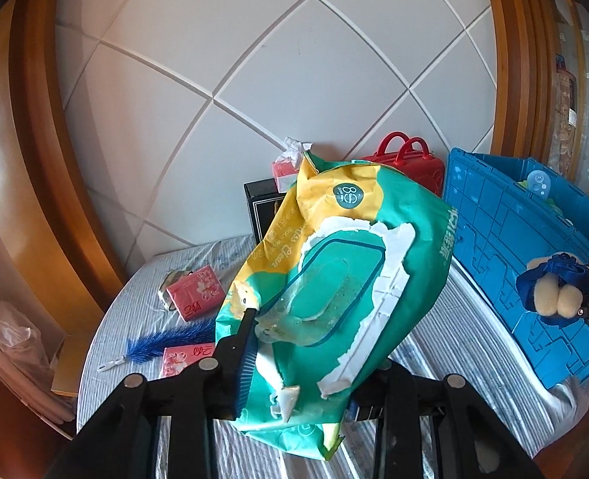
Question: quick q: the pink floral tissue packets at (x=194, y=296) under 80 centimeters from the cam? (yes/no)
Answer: yes

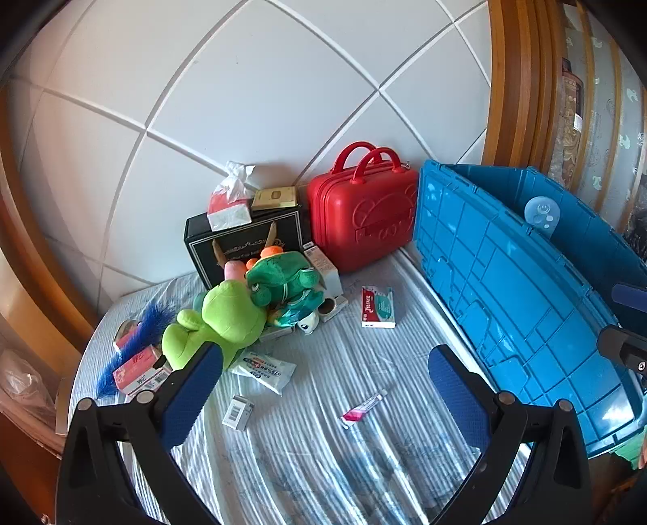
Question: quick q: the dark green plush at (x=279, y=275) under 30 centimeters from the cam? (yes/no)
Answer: no

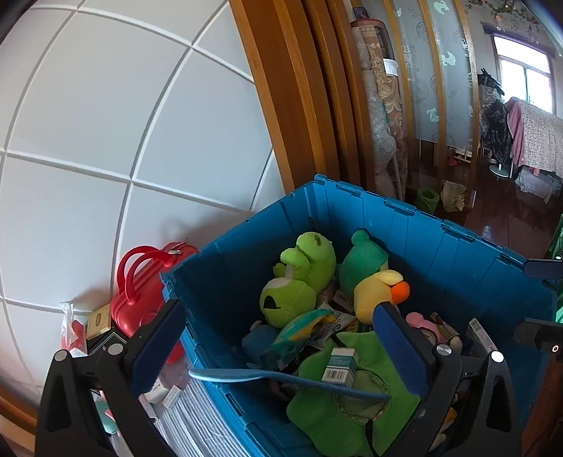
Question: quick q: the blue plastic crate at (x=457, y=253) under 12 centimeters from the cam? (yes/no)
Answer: no

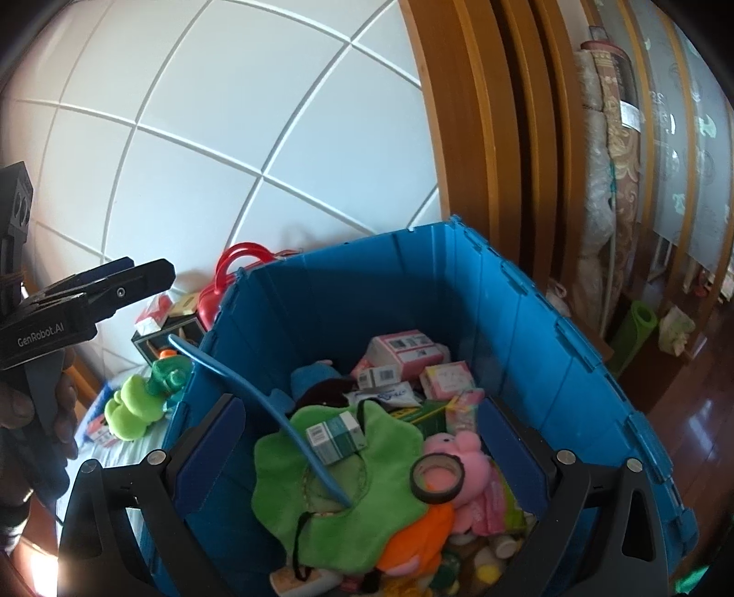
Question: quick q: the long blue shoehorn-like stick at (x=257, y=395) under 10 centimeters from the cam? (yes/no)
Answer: no

